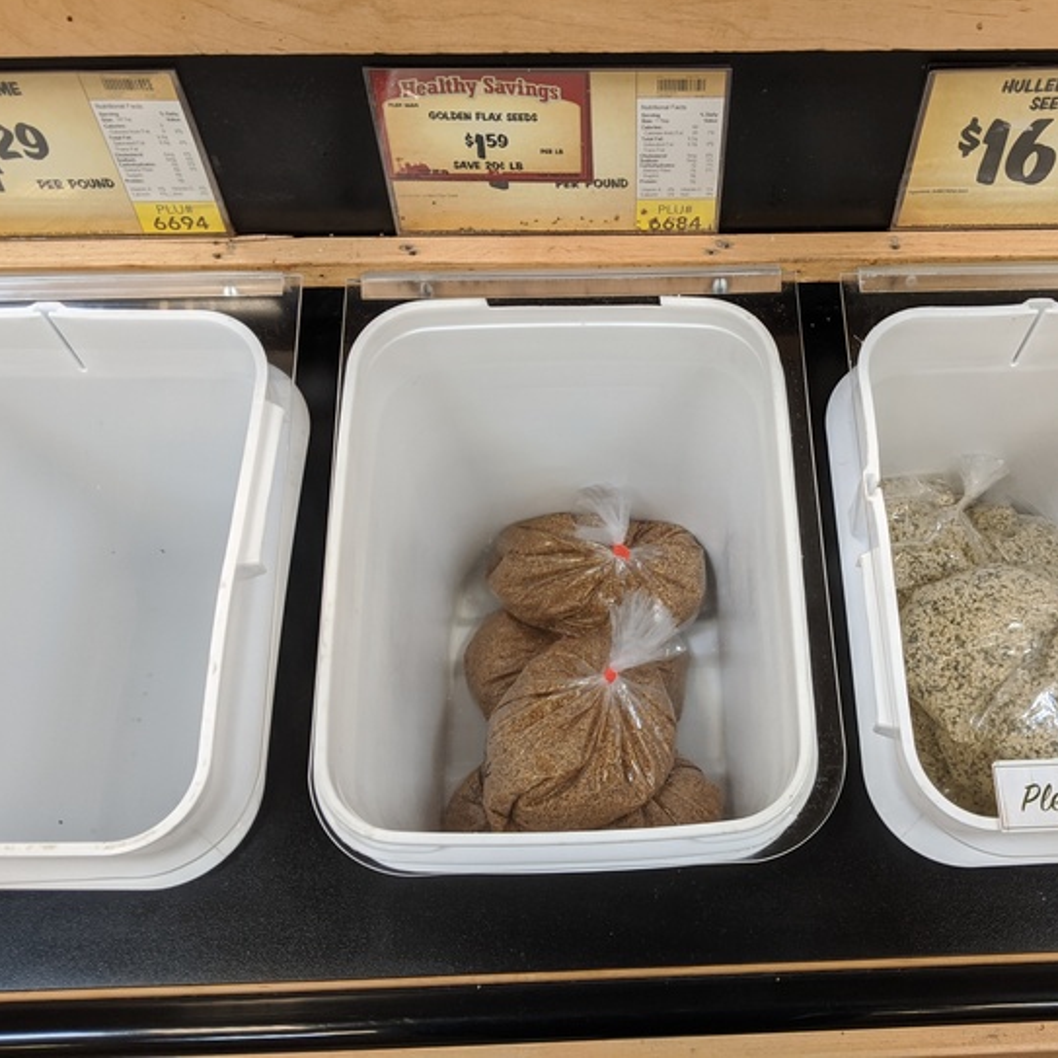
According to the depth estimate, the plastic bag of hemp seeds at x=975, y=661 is 788 millimetres from the camera.
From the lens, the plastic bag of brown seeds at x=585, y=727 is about 811 millimetres away.
